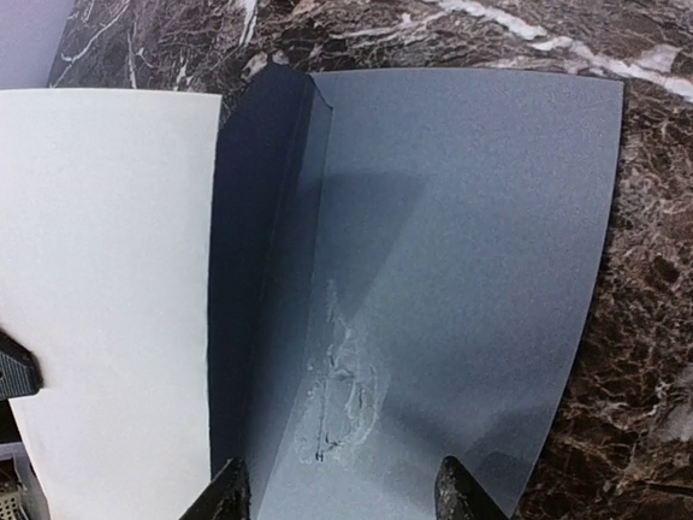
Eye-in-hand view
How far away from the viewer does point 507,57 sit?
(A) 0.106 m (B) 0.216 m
A
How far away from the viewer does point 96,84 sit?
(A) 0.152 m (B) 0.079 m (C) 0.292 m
C
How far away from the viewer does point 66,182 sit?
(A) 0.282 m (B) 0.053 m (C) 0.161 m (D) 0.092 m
D
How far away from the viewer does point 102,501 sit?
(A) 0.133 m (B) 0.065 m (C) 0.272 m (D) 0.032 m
A
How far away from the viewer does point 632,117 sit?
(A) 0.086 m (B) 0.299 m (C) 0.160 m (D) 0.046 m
A
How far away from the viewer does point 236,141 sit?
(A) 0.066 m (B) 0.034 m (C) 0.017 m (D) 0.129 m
D
